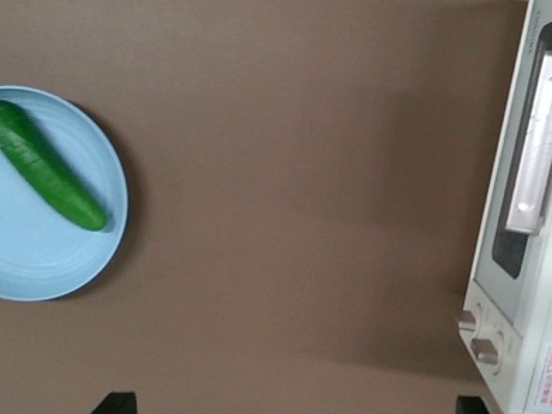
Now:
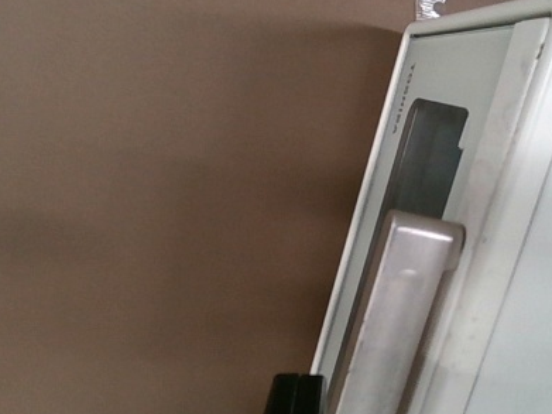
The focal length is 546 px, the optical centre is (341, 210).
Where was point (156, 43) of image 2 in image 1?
[378, 22]
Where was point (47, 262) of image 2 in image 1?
[315, 161]
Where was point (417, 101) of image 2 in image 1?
[543, 27]
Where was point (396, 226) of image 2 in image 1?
[546, 57]
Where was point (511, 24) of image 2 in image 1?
out of view
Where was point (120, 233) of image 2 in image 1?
[358, 141]
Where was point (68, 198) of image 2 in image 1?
[328, 120]
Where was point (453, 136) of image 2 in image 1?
out of view
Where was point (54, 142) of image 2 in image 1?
[321, 85]
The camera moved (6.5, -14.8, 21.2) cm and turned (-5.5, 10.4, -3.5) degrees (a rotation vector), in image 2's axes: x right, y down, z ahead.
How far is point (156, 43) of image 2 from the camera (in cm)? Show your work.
In image 1: (378, 22)
Lens distortion: small
Corrected for the turn = (378, 22) rotated by (5.5, -10.4, 3.5) degrees = (292, -40)
Parallax in x = 292 - 156 = 136 px
Pixels from centre = 292 - 341 = -49 px
Depth = (focal length × move right - pixels from centre × move ahead) / parallax = (546 × 6.5 - (-49) × 21.2) / 136 = (3549 - (-1038.8)) / 136 = 4587.8 / 136 = 33.7 cm
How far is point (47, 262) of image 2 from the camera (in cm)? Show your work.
In image 1: (315, 161)
Lens distortion: small
Corrected for the turn = (315, 161) rotated by (5.5, -10.4, 3.5) degrees = (217, 101)
Parallax in x = 217 - 47 = 170 px
Pixels from centre = 217 - 341 = -124 px
Depth = (focal length × move right - pixels from centre × move ahead) / parallax = (546 × 6.5 - (-124) × 21.2) / 170 = (3549 - (-2628.8)) / 170 = 6177.8 / 170 = 36.3 cm
